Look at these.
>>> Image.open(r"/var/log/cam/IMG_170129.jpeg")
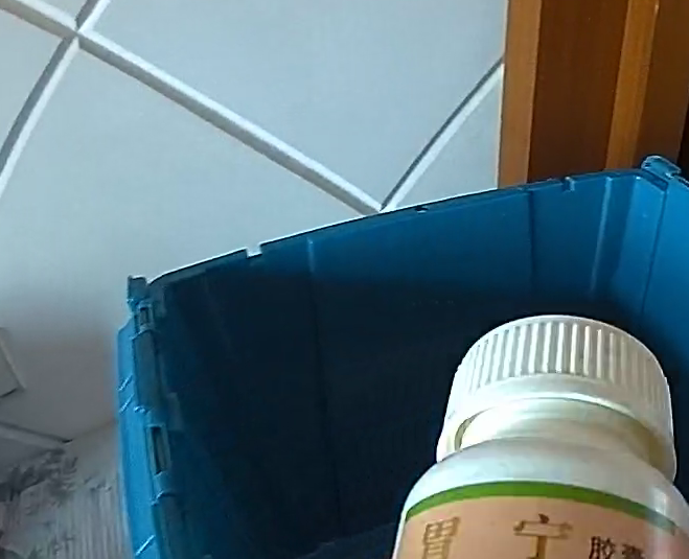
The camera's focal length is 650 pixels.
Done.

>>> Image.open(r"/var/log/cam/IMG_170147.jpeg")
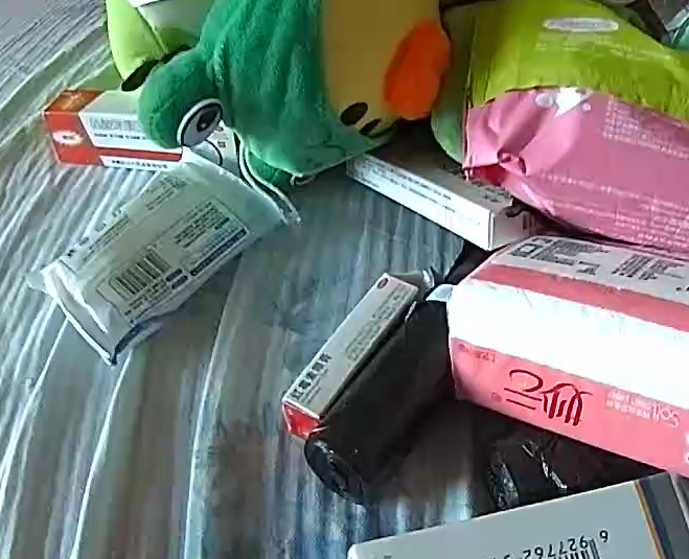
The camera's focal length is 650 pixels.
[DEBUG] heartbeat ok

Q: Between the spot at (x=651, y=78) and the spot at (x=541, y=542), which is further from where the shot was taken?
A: spot at (x=651, y=78)
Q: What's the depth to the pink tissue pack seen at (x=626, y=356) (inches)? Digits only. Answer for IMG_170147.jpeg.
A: 7.1
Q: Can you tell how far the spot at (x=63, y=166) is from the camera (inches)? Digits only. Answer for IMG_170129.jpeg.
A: 23.8
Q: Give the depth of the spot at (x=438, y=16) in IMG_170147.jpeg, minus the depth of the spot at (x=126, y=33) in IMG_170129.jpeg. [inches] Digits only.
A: -11.5
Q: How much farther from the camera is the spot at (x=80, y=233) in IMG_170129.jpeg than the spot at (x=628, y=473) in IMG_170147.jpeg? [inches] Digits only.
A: 17.5
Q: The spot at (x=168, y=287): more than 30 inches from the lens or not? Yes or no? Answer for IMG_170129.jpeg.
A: No
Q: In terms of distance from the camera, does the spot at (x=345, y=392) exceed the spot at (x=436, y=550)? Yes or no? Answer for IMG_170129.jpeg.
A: Yes
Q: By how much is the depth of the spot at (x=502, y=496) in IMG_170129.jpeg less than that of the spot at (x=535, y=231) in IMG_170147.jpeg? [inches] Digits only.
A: 6.8
